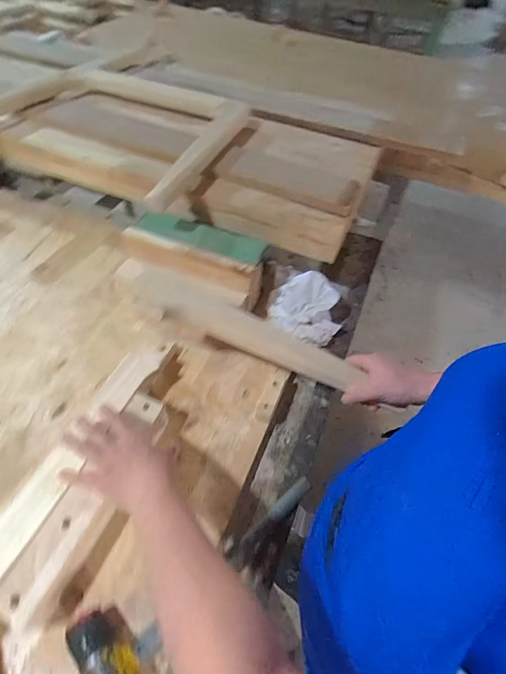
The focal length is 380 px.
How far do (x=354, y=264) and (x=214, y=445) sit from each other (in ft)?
1.775

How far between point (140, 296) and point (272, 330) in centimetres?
18.7

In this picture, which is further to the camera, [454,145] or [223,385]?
[454,145]

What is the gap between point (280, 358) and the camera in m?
0.535

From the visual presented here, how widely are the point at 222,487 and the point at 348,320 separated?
0.408 metres

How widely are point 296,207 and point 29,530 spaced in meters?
0.637

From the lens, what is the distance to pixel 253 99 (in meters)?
0.924

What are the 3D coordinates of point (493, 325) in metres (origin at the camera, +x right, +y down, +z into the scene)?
(1.165, -0.057, 1.833)

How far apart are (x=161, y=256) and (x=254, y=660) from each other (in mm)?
571

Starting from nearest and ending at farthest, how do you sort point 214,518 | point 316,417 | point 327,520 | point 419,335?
point 327,520 < point 214,518 < point 316,417 < point 419,335

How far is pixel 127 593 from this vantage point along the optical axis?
0.457 metres

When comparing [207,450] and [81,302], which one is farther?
[81,302]

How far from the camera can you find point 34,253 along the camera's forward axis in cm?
81.4

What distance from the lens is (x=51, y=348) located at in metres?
0.665

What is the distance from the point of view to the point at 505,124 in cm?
104.3

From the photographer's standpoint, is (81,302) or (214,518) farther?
(81,302)

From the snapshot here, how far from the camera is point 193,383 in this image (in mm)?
632

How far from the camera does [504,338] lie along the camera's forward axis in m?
1.829

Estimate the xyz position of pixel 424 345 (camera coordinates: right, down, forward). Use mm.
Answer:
(775, 40, 1707)

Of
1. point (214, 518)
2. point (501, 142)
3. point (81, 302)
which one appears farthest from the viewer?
point (501, 142)

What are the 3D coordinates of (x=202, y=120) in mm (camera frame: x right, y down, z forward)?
(-116, -491, 859)

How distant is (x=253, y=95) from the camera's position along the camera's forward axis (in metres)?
0.945

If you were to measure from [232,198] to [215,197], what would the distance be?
0.034 m
